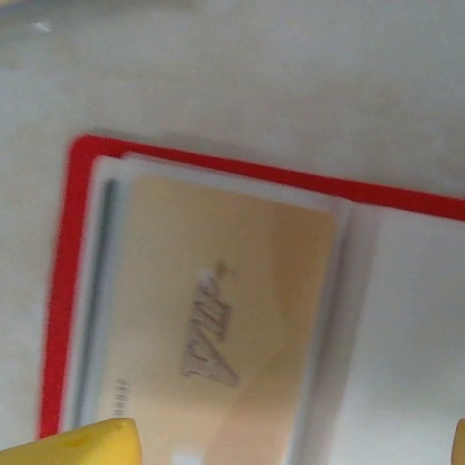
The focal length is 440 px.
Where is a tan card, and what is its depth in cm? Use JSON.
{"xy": [220, 272], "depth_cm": 11.7}
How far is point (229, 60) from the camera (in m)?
0.124
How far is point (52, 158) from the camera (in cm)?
13.3
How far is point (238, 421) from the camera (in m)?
0.121
